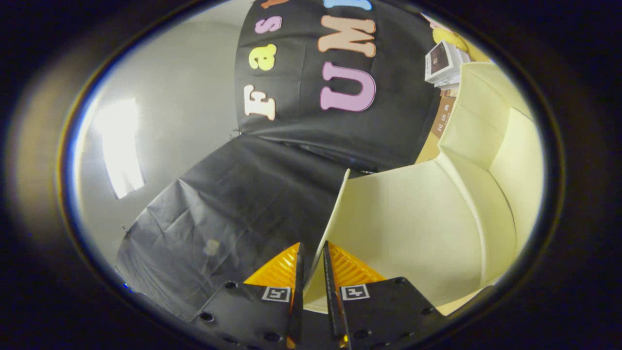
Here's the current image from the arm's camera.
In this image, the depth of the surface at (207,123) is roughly 102.3 cm.
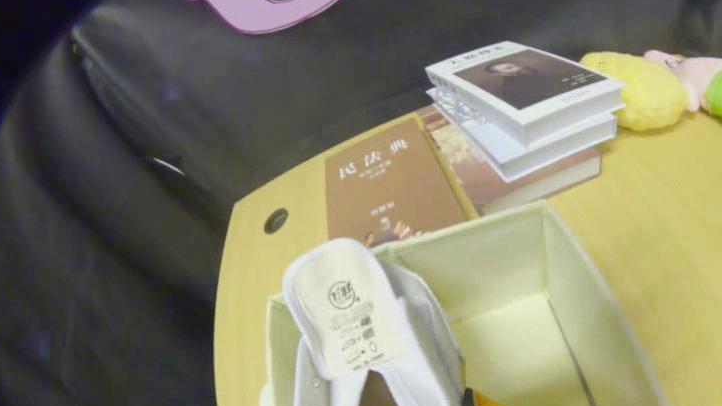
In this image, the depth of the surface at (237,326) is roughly 45.8 cm.
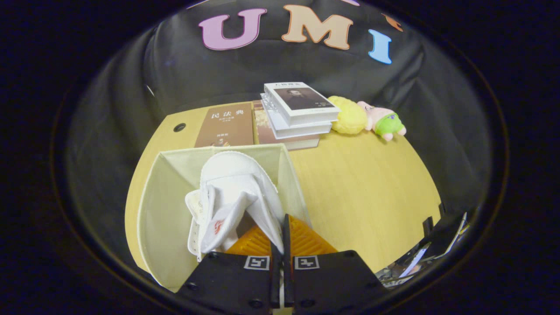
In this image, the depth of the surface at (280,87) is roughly 46.8 cm.
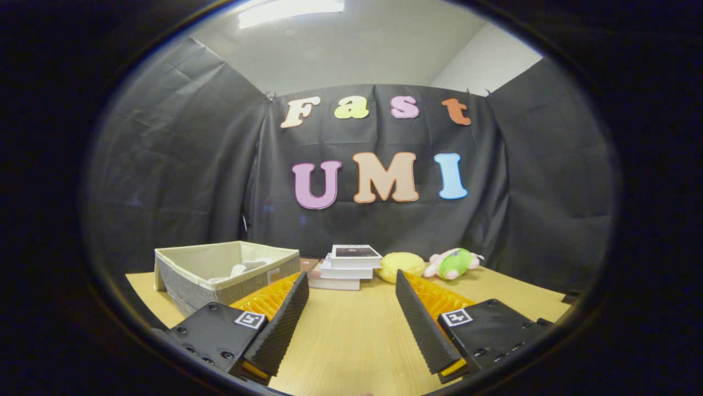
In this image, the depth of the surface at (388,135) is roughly 99.5 cm.
